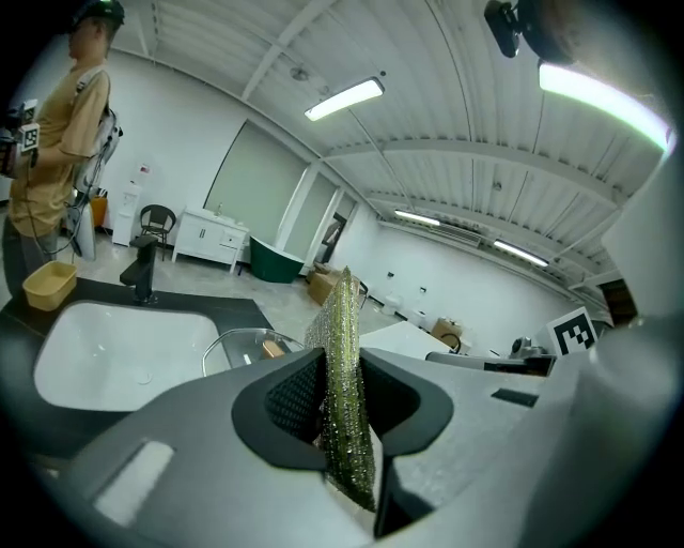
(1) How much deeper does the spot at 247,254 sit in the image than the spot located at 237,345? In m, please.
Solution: 2.61 meters
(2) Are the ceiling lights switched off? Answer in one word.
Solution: No
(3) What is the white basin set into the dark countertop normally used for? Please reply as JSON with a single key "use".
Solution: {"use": "washing hands or dishes"}
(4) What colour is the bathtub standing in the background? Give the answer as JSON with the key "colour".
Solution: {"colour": "dark green"}
